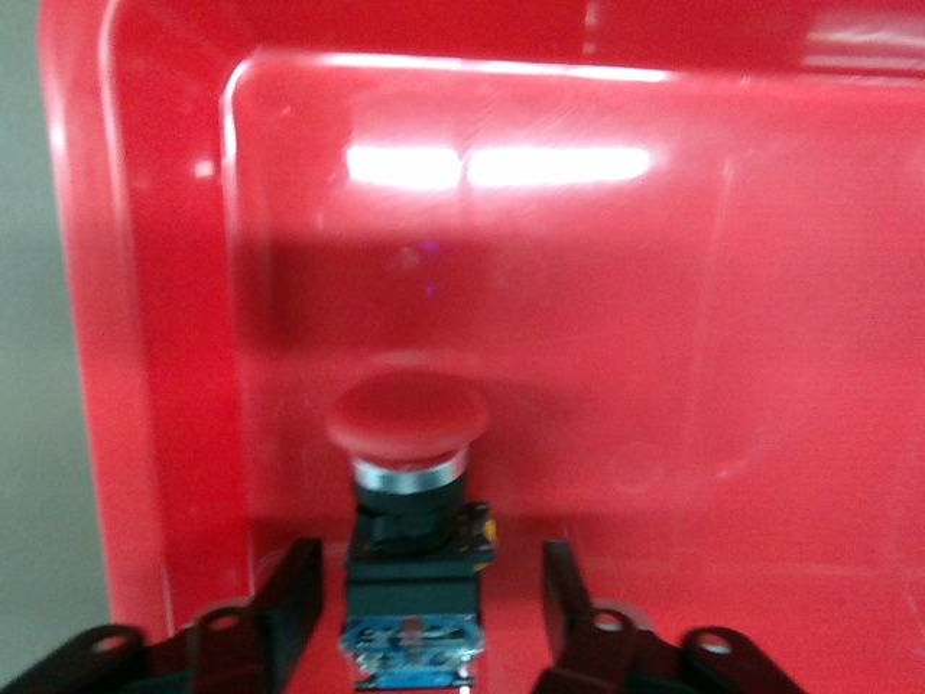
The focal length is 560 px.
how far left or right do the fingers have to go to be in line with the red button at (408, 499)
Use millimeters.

3 to the left

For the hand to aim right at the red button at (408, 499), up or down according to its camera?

up

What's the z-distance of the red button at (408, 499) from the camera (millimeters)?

130

